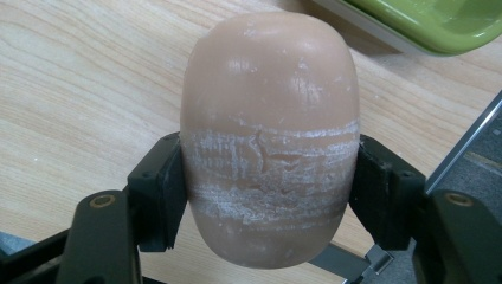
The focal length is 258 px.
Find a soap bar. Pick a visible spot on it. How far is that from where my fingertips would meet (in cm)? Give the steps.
Where the fingertips would meet: at (270, 156), depth ≈ 11.2 cm
Soap bar: at (269, 142), depth ≈ 6.9 cm
Forward = object depth − fingertip depth = 6.9 − 11.2 = -4.3 cm
Right of the fingertips ≈ -0.4 cm
Down from the fingertips ≈ -0.6 cm
Straight-line distance = √(forward² + right² + down²) = √((-4.3)² + (-0.4)² + (-0.6)²) = 4.4 cm
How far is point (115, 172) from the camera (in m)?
0.156
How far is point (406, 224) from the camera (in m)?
0.072
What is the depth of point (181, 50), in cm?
13.1
